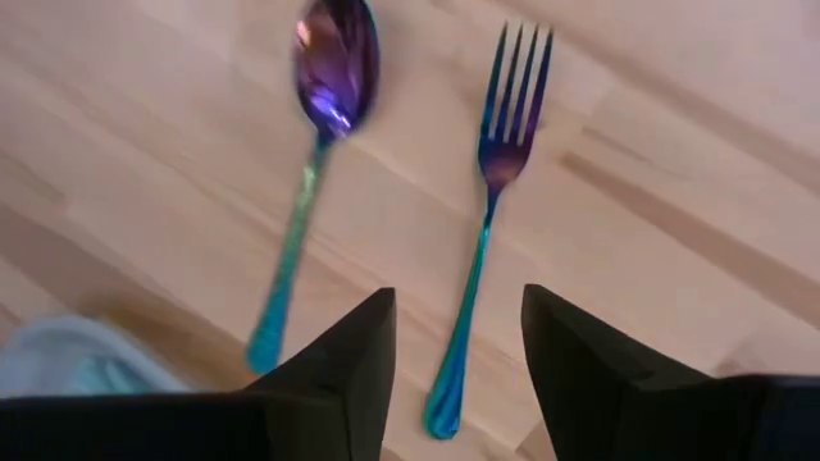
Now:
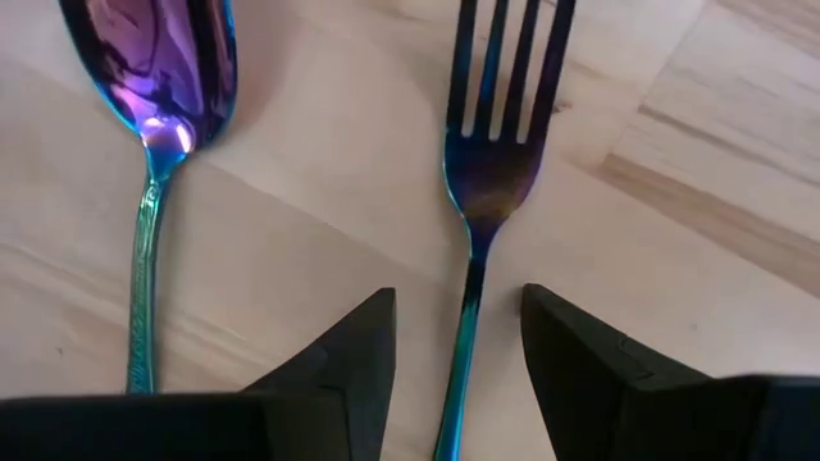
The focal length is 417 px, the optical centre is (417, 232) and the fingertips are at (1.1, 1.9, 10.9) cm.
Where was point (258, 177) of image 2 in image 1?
[378, 154]
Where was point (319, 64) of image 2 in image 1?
[418, 98]
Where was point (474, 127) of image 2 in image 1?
[495, 134]
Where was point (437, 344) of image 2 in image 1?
[462, 254]
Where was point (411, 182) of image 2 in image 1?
[460, 163]
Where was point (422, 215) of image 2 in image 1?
[463, 181]
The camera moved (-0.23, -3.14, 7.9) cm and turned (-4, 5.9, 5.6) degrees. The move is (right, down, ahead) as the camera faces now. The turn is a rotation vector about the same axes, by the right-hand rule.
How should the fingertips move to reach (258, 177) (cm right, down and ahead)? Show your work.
Match in image 1: (378, 154)
Lens distortion: small
Without the rotation = (378, 154) rotated by (4, -5.9, -5.6) degrees = (324, 128)
Shift in x = 324 - 258 = 66 px
Pixels from centre = 324 - 417 = -93 px
Depth = (focal length · move right - pixels from centre · move ahead) / shift = (417 · (-0.23) - (-93) · 7.9) / 66 = (-95.91 - (-734.7)) / 66 = 638.79 / 66 = 9.7 cm
Right of the camera = (x - centre x) · depth / focal length = (258 - 417) · 9.7 / 417 = -3.7 cm
Down from the camera = (y - centre y) · depth / focal length = (177 - 232) · 9.7 / 417 = -1.3 cm
Offset = (right, down, depth) - fingertips = (-3.7, -1.3, 9.7) - (1.1, 1.9, 10.9) = (-4.8, -3.2, -1.2) cm
Between the fingers? no
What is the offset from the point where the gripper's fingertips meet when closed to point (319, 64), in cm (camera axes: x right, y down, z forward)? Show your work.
Match in image 1: (418, 98)
Lens distortion: small
Without the rotation = (418, 98) rotated by (4, -5.9, -5.6) degrees = (359, 67)
Shift in x = 359 - 319 = 40 px
Pixels from centre = 359 - 417 = -58 px
Depth = (focal length · move right - pixels from centre · move ahead) / shift = (417 · (-0.23) - (-58) · 7.9) / 40 = (-95.91 - (-458.2)) / 40 = 362.29 / 40 = 9.1 cm
Right of the camera = (x - centre x) · depth / focal length = (319 - 417) · 9.1 / 417 = -2.1 cm
Down from the camera = (y - centre y) · depth / focal length = (64 - 232) · 9.1 / 417 = -3.7 cm
Offset = (right, down, depth) - fingertips = (-2.1, -3.7, 9.1) - (1.1, 1.9, 10.9) = (-3.2, -5.6, -1.8) cm
Between the fingers? no
